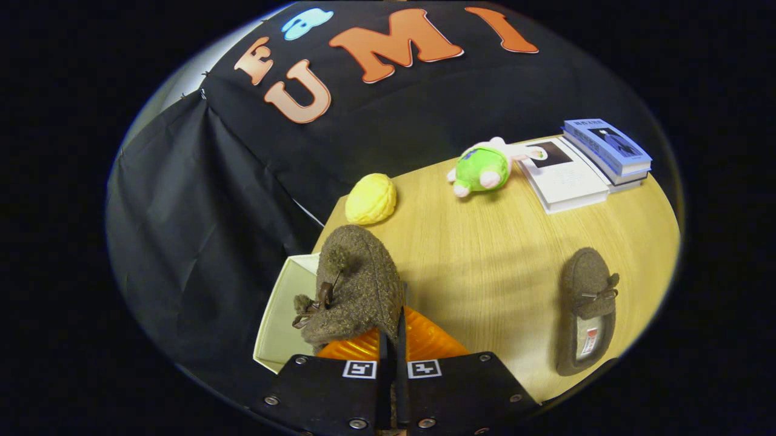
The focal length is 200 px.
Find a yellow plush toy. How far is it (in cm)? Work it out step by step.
Location: (370, 203)
Edge pixels: (347, 199), (396, 199)
Span in the image = 396 - 347 = 49 px
Real span ~ 13.5 cm
Distance from the camera = focal length * real span / span in the image = 200 * 13.5 / 49 = 55.1 cm
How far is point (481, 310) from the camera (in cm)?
26.6
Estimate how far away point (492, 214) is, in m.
0.39
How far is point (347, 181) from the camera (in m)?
0.89
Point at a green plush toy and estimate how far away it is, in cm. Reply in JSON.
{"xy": [481, 171], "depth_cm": 36.0}
